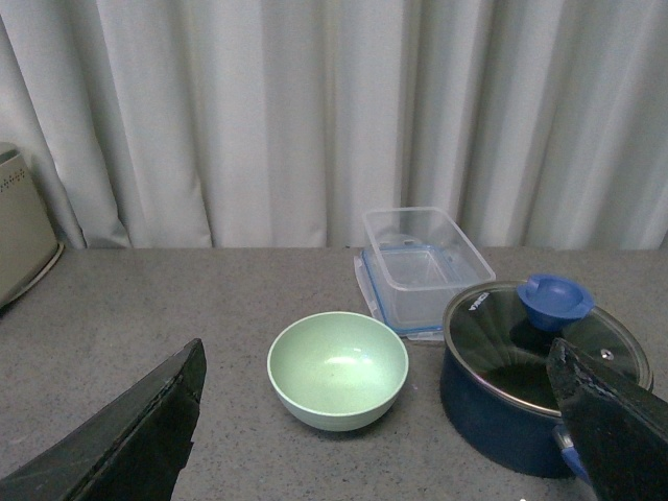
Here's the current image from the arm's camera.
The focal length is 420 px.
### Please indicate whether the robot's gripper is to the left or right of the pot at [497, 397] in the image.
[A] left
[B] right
A

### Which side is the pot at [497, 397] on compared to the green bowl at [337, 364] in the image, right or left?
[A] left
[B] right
B

